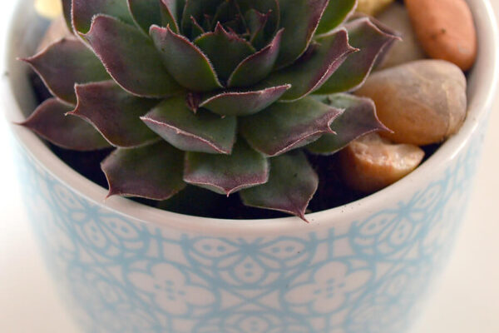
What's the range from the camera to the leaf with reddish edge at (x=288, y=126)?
19.9 centimetres
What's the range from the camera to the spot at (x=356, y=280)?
20.4 centimetres
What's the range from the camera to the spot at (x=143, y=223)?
19.2 centimetres
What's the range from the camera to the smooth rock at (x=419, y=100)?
22.0 centimetres
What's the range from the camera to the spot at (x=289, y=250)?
19.2 centimetres
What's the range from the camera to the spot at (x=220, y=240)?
19.0 centimetres
